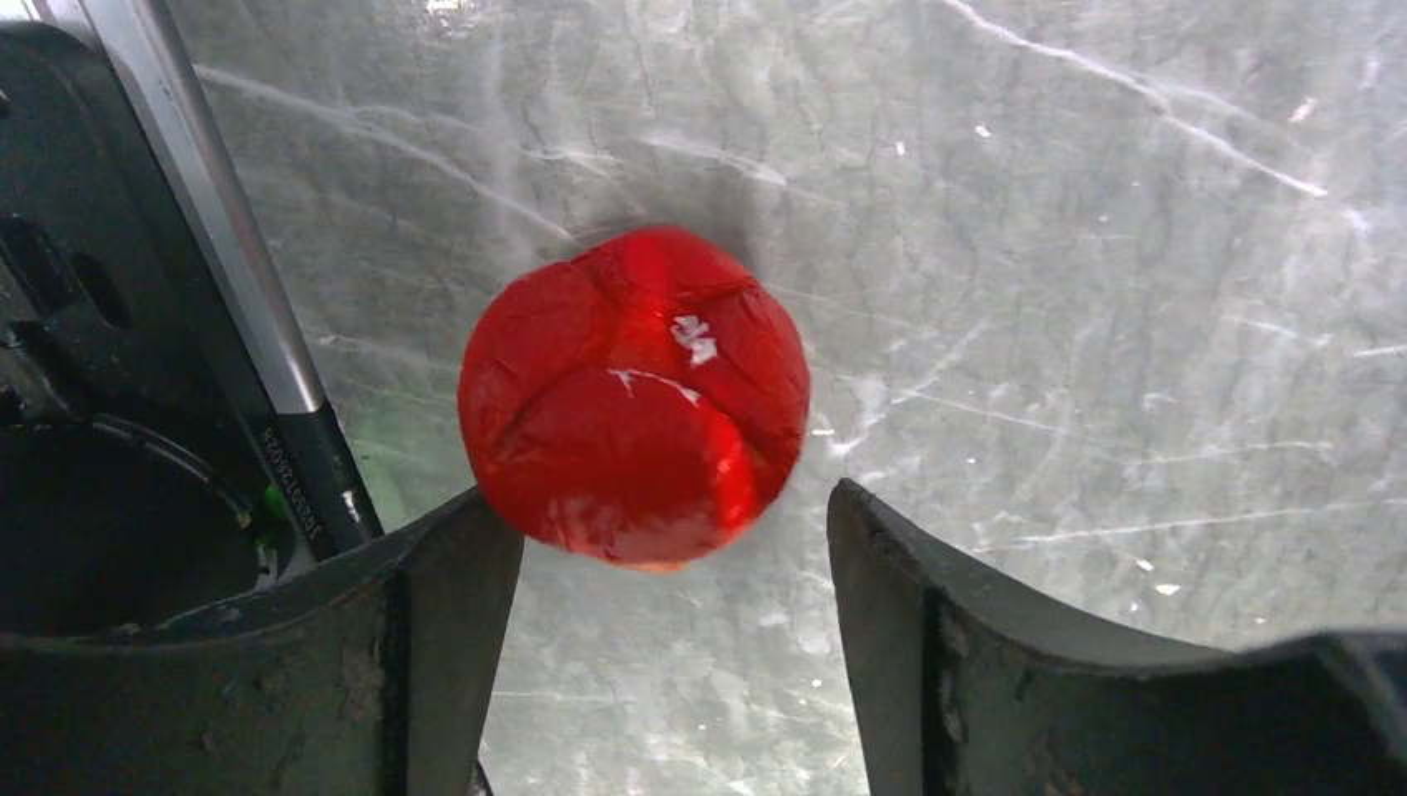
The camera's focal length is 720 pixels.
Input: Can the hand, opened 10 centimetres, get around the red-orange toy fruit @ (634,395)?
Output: yes
